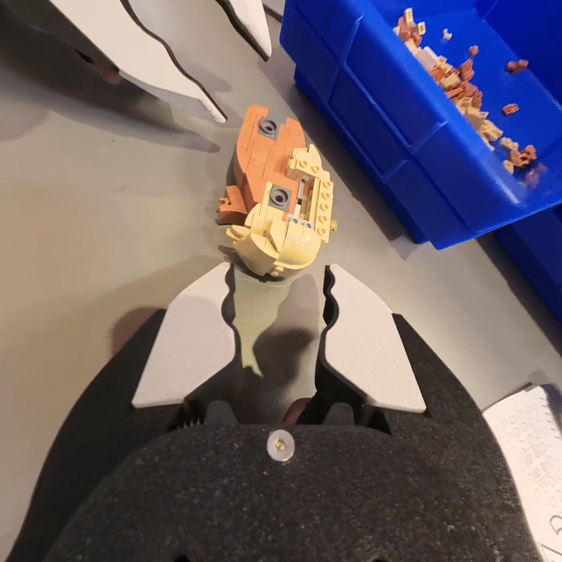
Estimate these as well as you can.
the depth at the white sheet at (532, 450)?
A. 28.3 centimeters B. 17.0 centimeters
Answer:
B
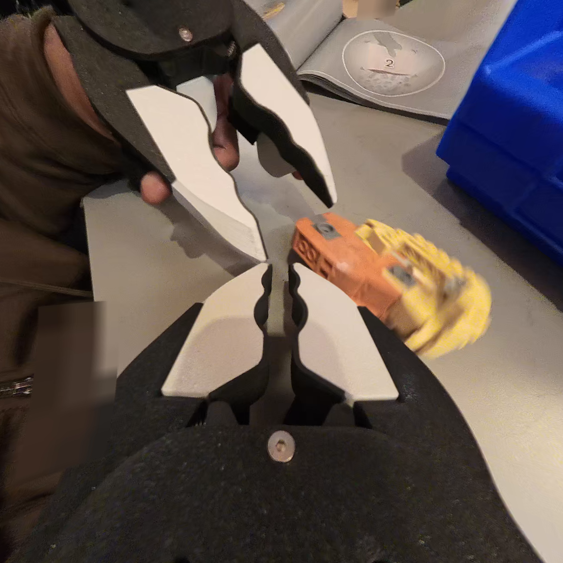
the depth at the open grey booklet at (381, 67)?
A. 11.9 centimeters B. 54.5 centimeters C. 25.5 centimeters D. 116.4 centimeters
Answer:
C
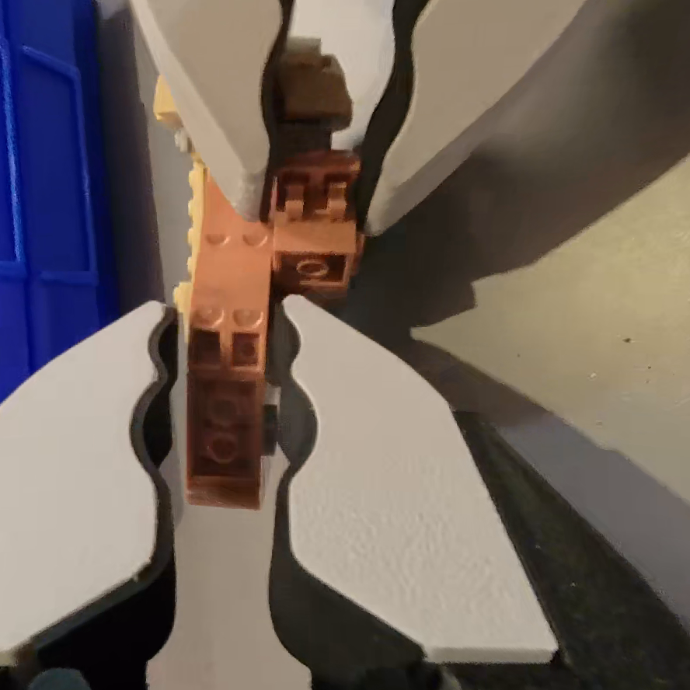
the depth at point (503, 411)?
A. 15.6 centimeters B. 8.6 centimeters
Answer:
A
